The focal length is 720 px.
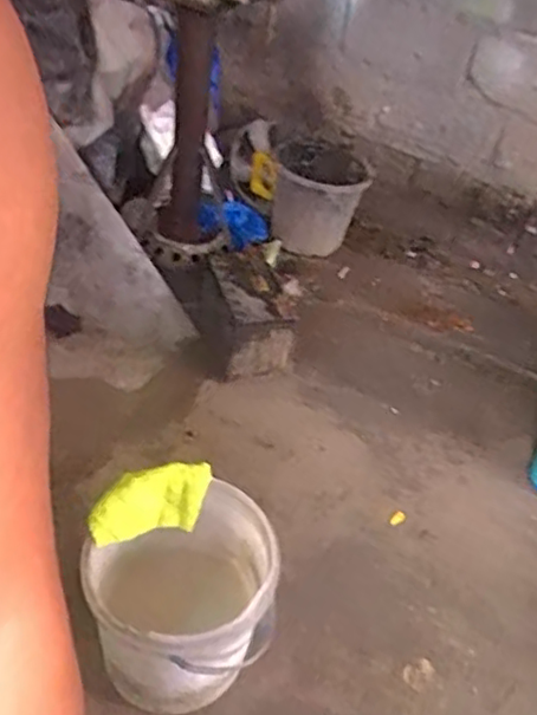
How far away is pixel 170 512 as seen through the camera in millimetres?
1224

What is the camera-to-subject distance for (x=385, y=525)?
156.6 cm

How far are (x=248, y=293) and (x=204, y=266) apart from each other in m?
0.207

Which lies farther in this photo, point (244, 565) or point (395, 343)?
point (395, 343)

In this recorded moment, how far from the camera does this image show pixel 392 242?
2.419 meters

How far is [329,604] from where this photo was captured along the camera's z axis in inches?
56.45

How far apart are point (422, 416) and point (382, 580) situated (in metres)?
0.468

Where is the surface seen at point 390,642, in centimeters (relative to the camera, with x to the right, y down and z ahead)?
(23.5, 54.5, 138.1)

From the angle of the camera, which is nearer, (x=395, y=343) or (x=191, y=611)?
(x=191, y=611)

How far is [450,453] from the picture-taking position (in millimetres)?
1709

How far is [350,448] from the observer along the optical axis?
1694 mm

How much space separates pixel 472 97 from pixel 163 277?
1064 mm

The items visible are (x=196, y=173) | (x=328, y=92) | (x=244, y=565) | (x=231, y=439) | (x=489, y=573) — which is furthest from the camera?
(x=328, y=92)

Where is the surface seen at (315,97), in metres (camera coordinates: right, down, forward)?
(0.151, -0.846, 2.297)

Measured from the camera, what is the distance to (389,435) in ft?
5.644

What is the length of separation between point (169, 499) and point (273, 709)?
41.7cm

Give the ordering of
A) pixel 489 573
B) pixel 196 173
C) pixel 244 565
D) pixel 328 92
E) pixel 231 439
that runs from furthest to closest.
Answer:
pixel 328 92
pixel 196 173
pixel 231 439
pixel 489 573
pixel 244 565

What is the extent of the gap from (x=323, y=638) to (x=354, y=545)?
221 mm

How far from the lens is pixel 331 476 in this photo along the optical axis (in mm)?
1645

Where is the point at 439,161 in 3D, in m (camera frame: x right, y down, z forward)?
(0.542, -0.624, 2.231)

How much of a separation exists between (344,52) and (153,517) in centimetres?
161.0

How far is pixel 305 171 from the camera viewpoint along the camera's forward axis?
218.8 cm

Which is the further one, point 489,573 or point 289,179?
point 289,179
